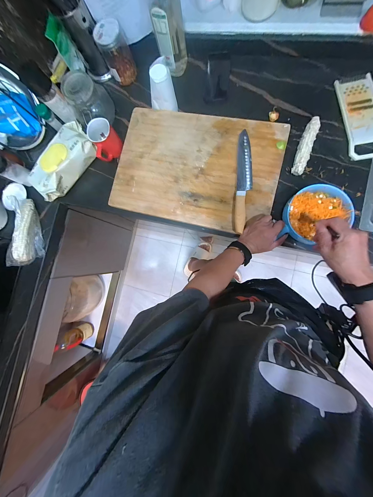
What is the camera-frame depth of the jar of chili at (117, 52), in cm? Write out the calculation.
Edges: (101, 20), (132, 83)
Real size parallel to the image plane: about 21.9 cm
Size in the image = sqrt((132 - 101)^2 + (83 - 20)^2) = 70 px
Focal length: about 170 px
Distance from the camera = focal length * real size / size in the image = 170 * 21.9 / 70 = 53.2 cm
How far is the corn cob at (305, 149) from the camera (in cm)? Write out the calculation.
Edges: (315, 116), (295, 175)
Real size parallel to the image plane: about 17.7 cm
Size in the image = sqrt((315 - 295)^2 + (175 - 116)^2) = 62 px
Distance from the camera = focal length * real size / size in the image = 170 * 17.7 / 62 = 48.5 cm
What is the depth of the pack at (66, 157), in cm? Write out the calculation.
Edges: (85, 134), (38, 192)
Real size parallel to the image plane: about 24.1 cm
Size in the image = sqrt((85 - 38)^2 + (192 - 134)^2) = 75 px
Distance from the camera = focal length * real size / size in the image = 170 * 24.1 / 75 = 54.6 cm
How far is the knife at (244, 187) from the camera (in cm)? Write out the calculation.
Edges: (246, 130), (240, 234)
Real size parallel to the image plane: about 29.8 cm
Size in the image = sqrt((246 - 240)^2 + (234 - 130)^2) = 104 px
Distance from the camera = focal length * real size / size in the image = 170 * 29.8 / 104 = 48.7 cm
